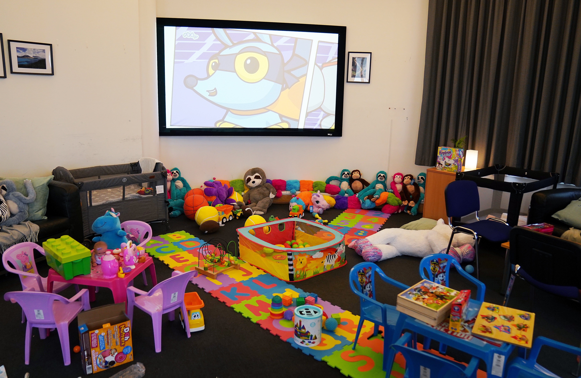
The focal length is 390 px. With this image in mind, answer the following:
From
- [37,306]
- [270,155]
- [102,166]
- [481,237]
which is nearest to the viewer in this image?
[37,306]

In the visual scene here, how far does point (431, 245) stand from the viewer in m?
3.75

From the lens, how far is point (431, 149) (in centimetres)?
539

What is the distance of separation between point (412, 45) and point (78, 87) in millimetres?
4295

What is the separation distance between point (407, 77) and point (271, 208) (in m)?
2.66

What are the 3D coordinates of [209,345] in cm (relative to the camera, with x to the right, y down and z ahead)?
(-49, 95, 238)

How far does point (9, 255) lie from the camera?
2.54 m

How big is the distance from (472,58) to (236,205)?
3.49 meters

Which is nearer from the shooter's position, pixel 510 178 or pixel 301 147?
pixel 510 178

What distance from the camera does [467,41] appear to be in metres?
4.90

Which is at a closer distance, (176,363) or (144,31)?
(176,363)

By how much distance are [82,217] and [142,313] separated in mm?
1627

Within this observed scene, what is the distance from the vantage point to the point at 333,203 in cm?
548

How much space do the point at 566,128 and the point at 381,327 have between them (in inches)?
121

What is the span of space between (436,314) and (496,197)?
3.14 m

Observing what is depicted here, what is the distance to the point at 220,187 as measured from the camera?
16.9ft

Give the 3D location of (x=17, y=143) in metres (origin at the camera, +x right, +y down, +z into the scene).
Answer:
(-2.90, -0.48, 4.18)

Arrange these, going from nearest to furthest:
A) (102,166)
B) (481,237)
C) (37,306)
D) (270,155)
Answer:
(37,306), (481,237), (102,166), (270,155)

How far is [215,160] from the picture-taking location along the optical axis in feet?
18.2

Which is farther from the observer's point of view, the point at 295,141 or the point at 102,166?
the point at 295,141

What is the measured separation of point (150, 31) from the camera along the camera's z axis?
4961mm

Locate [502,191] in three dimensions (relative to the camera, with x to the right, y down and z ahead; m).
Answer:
(2.27, 0.03, 4.23)

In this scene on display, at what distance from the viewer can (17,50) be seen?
4062mm
